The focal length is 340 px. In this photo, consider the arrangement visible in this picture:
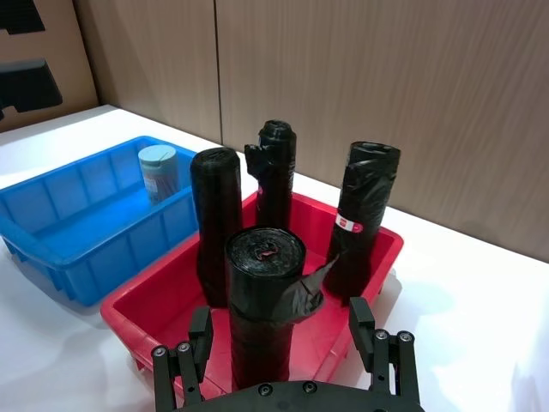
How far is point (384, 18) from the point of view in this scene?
0.41 m

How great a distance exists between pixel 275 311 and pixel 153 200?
1.109 ft

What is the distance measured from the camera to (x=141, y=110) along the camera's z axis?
2.512 ft

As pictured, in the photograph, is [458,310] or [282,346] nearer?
[282,346]

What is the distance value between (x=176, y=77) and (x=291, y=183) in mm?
423

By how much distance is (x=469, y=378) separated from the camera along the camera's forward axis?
0.993ft

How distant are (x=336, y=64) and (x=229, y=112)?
229 mm

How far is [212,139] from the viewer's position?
0.68m

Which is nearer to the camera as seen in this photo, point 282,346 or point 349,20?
point 282,346

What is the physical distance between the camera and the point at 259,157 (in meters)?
0.34

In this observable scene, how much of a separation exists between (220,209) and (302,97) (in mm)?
311

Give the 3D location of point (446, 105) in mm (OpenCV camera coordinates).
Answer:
(214, -125, 414)

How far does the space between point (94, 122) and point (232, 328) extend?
686 millimetres

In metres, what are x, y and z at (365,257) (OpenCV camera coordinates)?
(0.093, 0.051, 0.338)

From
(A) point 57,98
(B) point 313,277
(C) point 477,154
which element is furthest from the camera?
(C) point 477,154

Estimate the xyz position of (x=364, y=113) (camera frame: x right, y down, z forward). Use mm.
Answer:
(130, -132, 479)

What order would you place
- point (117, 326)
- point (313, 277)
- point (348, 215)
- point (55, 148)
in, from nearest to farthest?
point (313, 277), point (117, 326), point (348, 215), point (55, 148)

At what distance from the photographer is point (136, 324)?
11.45 inches

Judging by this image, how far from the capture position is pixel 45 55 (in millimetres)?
695

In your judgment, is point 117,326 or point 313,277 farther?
point 117,326

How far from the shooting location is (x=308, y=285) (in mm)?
190

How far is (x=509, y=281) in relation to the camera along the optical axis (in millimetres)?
402

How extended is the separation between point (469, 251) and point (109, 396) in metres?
0.44
